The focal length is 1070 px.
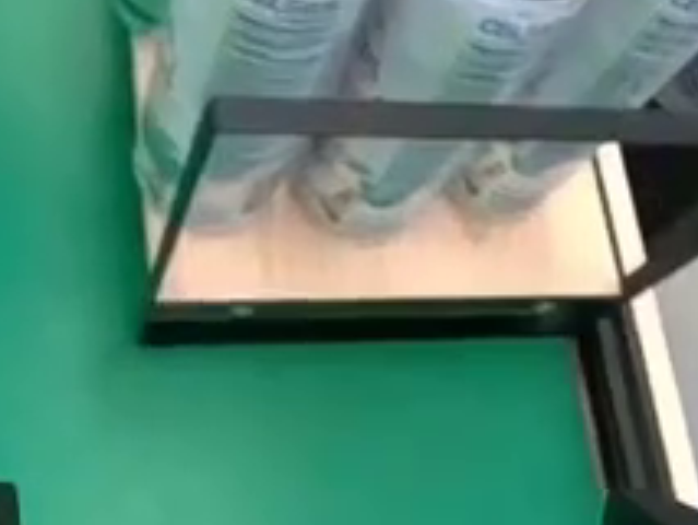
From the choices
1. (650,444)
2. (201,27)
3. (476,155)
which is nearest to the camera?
(201,27)

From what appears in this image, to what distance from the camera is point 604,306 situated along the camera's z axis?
0.479 metres

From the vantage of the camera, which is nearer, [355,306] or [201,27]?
[201,27]

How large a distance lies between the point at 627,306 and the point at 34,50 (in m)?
0.291

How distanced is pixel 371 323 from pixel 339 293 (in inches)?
2.16

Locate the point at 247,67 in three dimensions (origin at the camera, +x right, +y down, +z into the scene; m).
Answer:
(-0.031, -0.057, 0.317)

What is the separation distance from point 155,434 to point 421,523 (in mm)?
116

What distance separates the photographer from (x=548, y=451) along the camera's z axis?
0.475 m

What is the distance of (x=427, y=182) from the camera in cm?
39.3

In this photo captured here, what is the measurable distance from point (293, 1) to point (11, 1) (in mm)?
249

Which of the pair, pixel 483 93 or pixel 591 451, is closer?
pixel 483 93

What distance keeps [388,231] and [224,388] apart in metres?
0.094

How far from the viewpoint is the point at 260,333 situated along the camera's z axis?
45.5 cm

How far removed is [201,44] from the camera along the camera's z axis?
317 mm

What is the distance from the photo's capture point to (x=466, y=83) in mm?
330

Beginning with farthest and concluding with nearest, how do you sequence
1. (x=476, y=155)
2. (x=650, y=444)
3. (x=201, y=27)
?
(x=650, y=444), (x=476, y=155), (x=201, y=27)

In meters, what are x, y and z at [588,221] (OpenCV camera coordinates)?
(0.100, -0.016, 0.475)

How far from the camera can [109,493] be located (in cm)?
40.7

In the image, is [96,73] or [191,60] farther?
[96,73]

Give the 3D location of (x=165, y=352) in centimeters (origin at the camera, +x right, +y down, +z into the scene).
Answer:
(-7.8, 3.8, 44.0)

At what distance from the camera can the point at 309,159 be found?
40.6cm

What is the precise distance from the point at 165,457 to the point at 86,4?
221 mm

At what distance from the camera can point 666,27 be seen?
34.0 centimetres
